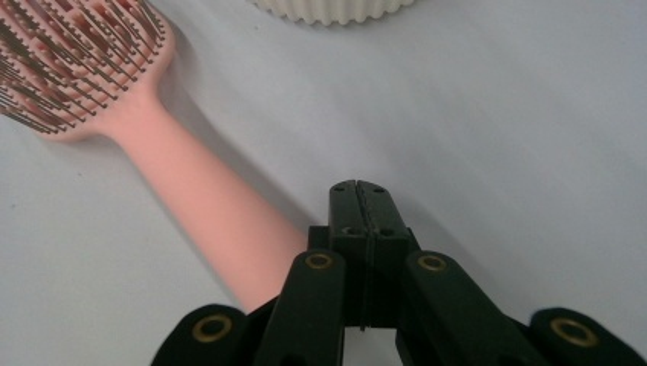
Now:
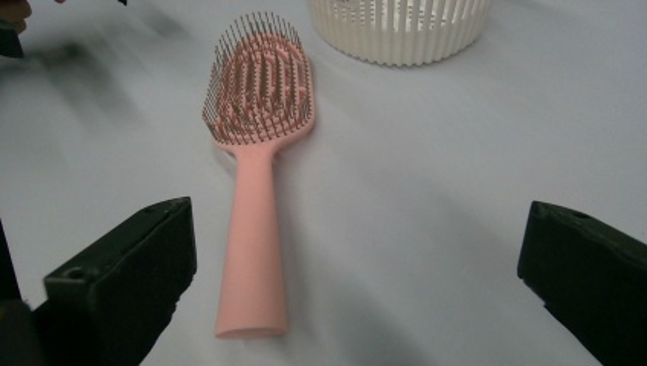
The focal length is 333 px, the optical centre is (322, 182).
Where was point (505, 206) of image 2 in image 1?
hidden
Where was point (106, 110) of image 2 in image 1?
out of view
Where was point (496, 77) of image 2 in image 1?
[464, 62]
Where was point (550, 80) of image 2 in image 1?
[548, 78]
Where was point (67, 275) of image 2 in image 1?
on the gripper
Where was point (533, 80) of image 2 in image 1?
[521, 75]
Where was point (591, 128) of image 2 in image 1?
[585, 187]
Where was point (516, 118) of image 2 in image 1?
[475, 152]
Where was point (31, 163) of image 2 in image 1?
out of view
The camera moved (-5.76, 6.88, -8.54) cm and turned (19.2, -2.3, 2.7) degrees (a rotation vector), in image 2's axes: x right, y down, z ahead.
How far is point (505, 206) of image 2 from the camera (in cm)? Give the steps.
Match in image 1: hidden, so can't triangulate
Depth by eye ≈ 17.5 cm
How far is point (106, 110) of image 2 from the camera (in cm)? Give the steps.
Match in image 1: out of view, so can't triangulate
Depth by eye ≈ 26.8 cm
